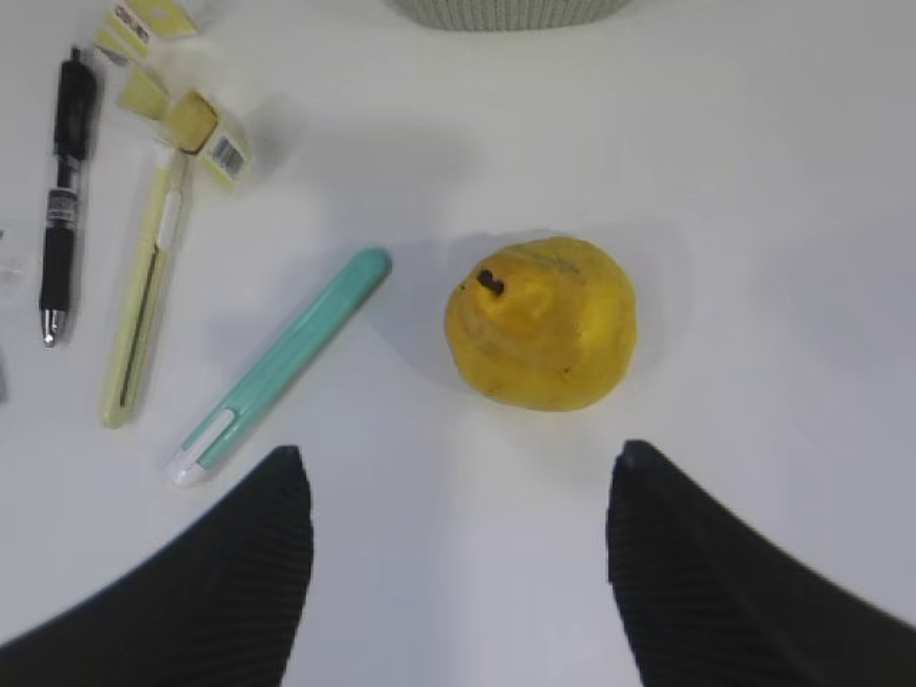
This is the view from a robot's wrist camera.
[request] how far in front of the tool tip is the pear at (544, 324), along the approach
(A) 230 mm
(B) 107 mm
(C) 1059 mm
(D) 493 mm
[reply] B
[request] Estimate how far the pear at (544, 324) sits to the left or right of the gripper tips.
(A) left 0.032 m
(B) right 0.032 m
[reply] B
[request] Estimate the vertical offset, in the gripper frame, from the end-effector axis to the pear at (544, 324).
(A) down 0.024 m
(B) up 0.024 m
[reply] A
